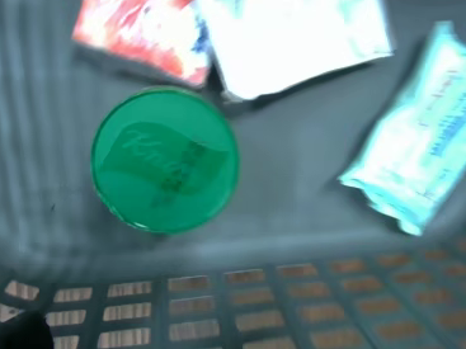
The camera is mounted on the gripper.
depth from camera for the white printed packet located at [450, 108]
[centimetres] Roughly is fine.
approx. 27 cm

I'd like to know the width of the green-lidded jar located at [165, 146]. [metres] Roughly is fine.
approx. 0.06 m

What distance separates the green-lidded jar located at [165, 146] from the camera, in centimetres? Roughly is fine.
approx. 18 cm

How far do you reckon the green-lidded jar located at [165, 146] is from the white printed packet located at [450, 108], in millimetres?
approx. 189 mm

